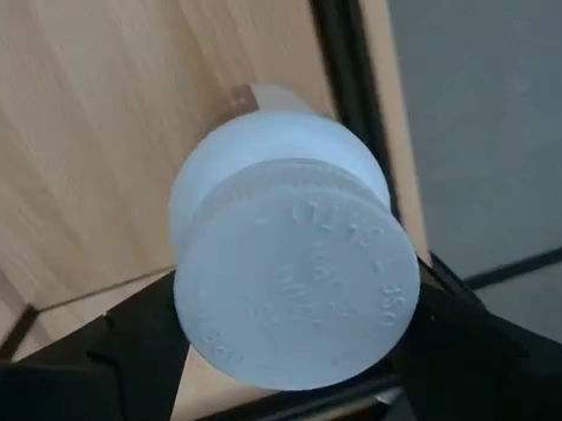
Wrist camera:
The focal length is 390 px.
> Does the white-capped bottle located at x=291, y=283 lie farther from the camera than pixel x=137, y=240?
no
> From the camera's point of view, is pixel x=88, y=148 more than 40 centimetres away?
no
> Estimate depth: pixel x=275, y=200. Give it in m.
The depth is 0.074 metres.
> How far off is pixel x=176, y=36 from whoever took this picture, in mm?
Depth: 196 millimetres.
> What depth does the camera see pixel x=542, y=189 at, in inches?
Around 45.6 inches.
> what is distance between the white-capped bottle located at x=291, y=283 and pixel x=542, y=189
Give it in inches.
Somewhere around 51.7 inches.
